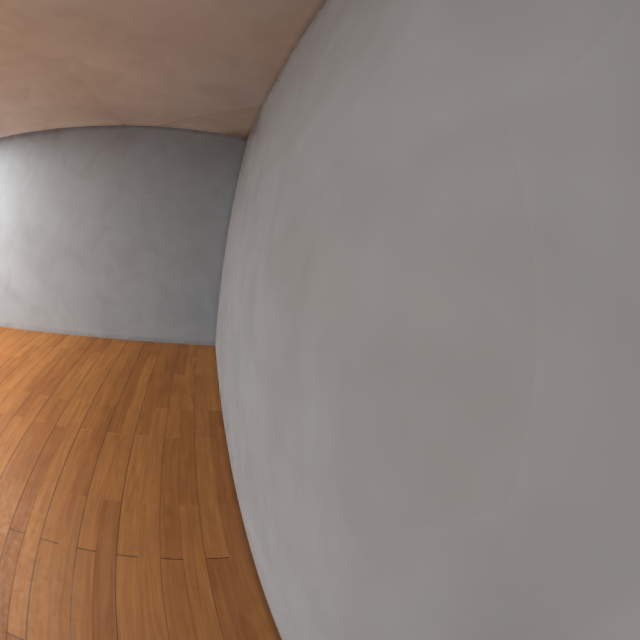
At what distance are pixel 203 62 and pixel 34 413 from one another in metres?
2.96

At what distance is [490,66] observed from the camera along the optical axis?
14.8 cm

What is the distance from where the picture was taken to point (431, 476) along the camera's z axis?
215mm

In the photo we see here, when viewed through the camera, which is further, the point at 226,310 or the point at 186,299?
the point at 186,299

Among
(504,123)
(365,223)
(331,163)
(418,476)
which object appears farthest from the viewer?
(331,163)

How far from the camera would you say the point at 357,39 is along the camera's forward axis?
0.39 m

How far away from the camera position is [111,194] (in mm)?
2395

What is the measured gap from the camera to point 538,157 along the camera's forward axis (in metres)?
0.13

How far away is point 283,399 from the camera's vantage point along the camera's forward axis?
627mm

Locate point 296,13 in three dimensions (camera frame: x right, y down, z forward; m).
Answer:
(-0.117, -1.528, 0.757)

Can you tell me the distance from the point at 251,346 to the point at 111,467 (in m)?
1.41

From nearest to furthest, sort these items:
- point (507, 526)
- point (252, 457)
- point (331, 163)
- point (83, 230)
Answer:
point (507, 526)
point (331, 163)
point (252, 457)
point (83, 230)

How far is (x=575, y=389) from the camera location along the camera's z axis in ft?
0.38

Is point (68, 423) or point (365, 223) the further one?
point (68, 423)

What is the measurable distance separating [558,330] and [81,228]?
3942 mm

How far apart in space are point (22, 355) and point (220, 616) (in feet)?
10.84

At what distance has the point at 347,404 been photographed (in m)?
0.37

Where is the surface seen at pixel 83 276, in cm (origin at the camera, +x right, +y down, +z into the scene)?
(-295.2, -54.3, 253.3)

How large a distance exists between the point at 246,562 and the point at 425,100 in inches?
68.38

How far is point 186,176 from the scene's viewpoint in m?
2.71

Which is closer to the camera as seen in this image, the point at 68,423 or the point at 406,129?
the point at 406,129

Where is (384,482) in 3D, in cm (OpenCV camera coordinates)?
(7.4, 18.7, 27.4)

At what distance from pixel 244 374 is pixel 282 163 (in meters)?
0.86
